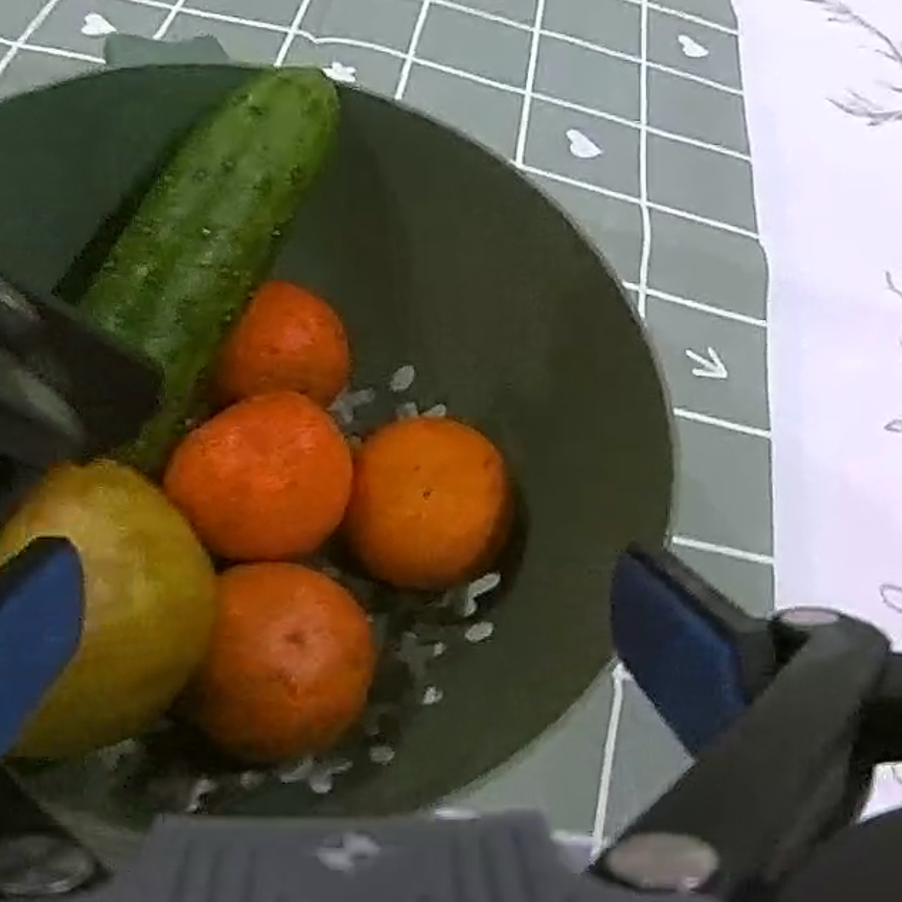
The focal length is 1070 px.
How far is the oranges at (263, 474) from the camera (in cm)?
25.0
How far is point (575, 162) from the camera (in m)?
0.396
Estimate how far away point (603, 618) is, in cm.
19.8
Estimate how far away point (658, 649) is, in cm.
11.4
